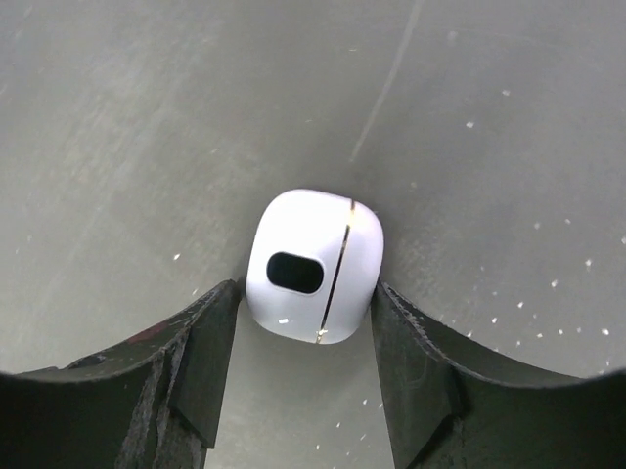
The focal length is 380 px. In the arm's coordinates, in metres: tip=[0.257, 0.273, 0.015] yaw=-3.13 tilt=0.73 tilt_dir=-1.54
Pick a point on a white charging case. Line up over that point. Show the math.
White charging case: at (316, 258)
Where the gripper would land: (303, 289)
Offset right in the image ~ 0.004 m
Offset up in the image ~ 0.016 m
Image right, in the arm's axes = (cos(yaw), sin(yaw)) = (cos(-3.13), sin(-3.13)) = (-1.000, -0.012)
Image up, in the arm's axes = (-sin(yaw), cos(yaw)) = (0.012, -1.000)
Move = offset right * image right + offset up * image up = 0.004 * (-1.000, -0.012) + 0.016 * (0.012, -1.000) = (-0.004, -0.016) m
Goal = tip + move = (0.257, 0.273) + (-0.004, -0.016) = (0.253, 0.257) m
Distance to move = sqrt((-0.004)**2 + (-0.016)**2) = 0.016 m
Lined up to begin with (within 0.02 m)? 0.016 < 0.02, so yes
